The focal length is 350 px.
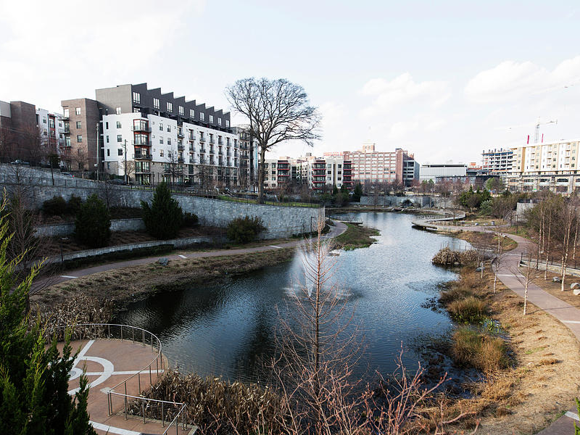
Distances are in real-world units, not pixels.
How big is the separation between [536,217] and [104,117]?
5673 cm

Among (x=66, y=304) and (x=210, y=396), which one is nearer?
(x=210, y=396)

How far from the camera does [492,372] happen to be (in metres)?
12.5

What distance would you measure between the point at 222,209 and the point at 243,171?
37855 millimetres

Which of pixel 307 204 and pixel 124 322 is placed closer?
pixel 124 322

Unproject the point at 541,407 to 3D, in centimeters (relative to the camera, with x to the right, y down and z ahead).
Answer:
(695, 527, 947)

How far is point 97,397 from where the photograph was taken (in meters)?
9.84

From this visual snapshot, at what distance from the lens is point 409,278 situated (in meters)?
25.0

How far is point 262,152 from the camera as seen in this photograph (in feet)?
122

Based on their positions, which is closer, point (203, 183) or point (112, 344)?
point (112, 344)

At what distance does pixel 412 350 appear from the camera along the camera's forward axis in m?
14.4

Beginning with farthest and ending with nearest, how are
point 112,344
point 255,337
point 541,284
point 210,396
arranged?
point 541,284
point 255,337
point 112,344
point 210,396

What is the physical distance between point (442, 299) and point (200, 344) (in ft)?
46.2

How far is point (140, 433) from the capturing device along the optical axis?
8.60 meters

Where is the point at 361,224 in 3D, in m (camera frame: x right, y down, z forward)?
(11.06, 1.07, 53.57)

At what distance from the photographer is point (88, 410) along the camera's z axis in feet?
30.7

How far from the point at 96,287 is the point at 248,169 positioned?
56608 millimetres

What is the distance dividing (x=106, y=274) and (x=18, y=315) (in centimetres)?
1930

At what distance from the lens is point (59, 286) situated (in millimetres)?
19726

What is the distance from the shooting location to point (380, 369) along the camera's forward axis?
509 inches

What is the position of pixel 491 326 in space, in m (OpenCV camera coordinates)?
(9.57, 5.17, 16.27)

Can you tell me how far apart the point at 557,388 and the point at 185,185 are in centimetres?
4195

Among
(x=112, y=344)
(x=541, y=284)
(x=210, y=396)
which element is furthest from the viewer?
(x=541, y=284)
